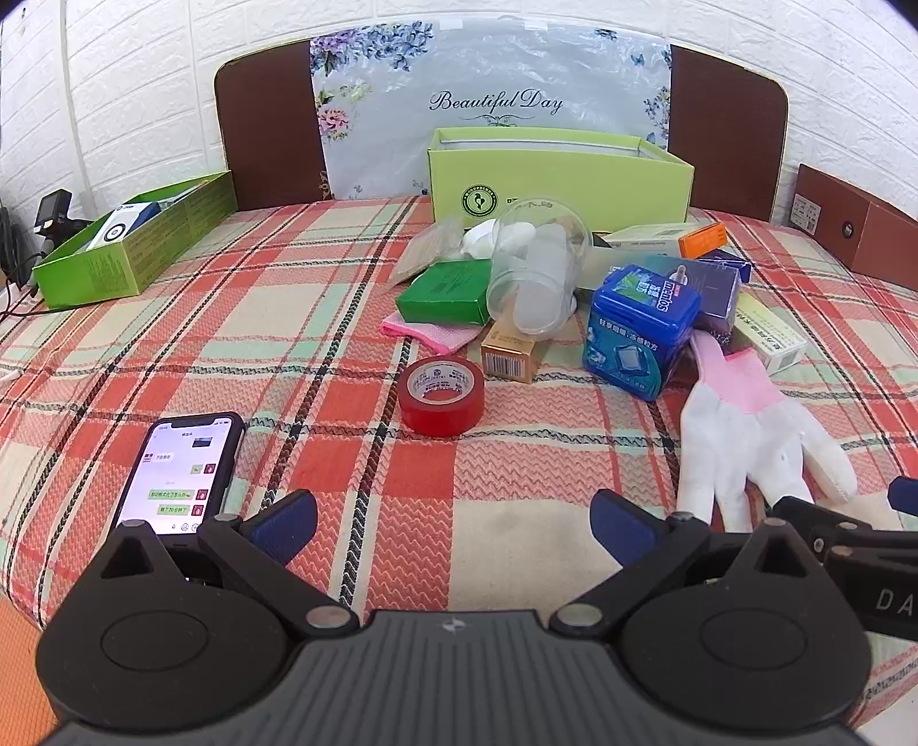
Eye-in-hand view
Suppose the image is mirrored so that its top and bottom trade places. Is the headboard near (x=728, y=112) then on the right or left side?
right
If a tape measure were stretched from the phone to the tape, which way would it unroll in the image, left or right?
right
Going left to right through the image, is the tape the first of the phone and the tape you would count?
no
